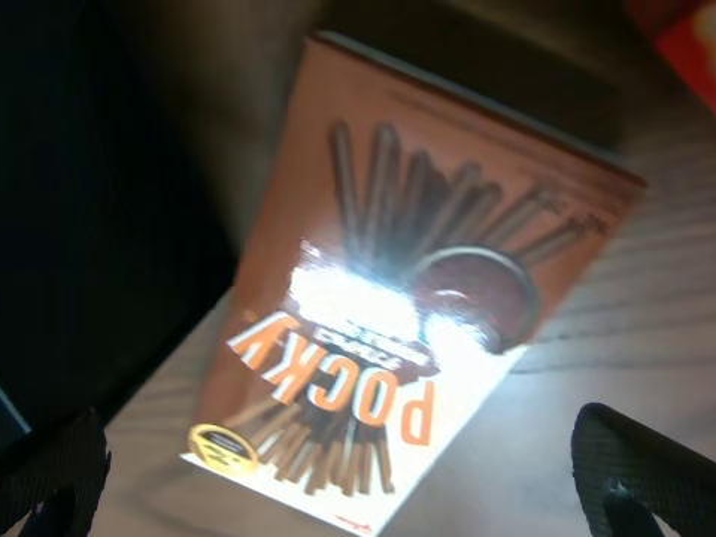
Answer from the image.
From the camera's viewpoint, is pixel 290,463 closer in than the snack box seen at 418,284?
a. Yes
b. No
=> b.
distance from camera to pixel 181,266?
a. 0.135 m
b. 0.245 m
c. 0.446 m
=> a.
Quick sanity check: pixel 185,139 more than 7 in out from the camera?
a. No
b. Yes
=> a.
